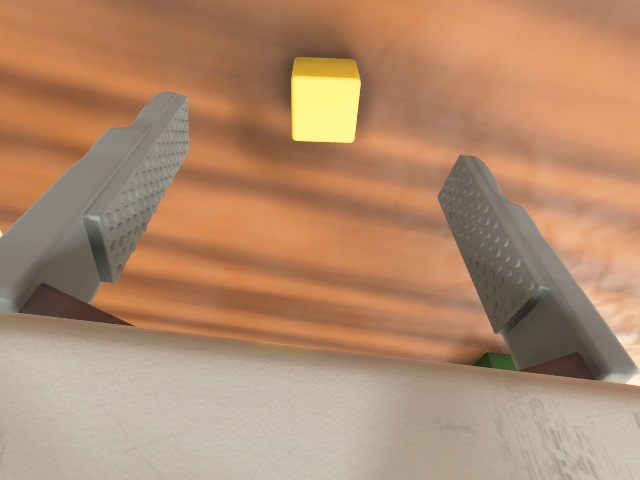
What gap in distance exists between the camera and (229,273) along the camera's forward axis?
0.848 feet

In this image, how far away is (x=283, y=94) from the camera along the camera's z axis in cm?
17.2

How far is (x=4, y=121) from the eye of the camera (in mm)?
181

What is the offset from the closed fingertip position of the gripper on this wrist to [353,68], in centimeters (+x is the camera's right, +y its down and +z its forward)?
(1.2, -3.7, 0.8)

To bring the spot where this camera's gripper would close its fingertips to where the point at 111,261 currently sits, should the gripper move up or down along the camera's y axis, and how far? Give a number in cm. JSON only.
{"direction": "down", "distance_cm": 4.0}

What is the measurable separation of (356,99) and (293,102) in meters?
0.03

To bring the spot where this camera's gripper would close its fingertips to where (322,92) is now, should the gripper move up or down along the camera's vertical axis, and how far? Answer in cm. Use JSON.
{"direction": "up", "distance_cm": 2.5}

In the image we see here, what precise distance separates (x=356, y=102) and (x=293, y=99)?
0.03 m

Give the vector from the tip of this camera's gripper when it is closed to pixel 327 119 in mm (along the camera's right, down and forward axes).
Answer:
(1, -16, 10)

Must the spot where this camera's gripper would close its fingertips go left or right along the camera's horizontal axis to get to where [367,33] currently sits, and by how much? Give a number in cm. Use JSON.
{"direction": "right", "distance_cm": 1.8}

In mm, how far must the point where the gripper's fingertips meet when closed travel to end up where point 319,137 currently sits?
19

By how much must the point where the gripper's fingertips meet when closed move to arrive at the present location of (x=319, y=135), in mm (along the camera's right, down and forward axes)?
(-2, -11, 15)

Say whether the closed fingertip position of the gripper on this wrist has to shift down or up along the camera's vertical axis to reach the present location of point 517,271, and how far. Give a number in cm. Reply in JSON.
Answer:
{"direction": "down", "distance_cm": 4.4}

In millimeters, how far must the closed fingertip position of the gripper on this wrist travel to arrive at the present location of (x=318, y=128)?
19

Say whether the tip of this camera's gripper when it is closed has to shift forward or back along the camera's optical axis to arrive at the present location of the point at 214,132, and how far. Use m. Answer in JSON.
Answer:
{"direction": "forward", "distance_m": 0.043}

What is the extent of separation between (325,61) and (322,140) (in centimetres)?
3.4

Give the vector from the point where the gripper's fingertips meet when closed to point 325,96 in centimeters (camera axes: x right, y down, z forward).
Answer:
(0.0, -2.4, 0.3)

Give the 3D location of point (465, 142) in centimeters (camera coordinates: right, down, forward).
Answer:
(7.7, -5.2, 19.0)

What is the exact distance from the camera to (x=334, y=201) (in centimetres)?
21.5

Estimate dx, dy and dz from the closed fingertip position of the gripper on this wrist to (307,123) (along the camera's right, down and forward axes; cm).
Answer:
(-0.7, -1.5, 1.1)
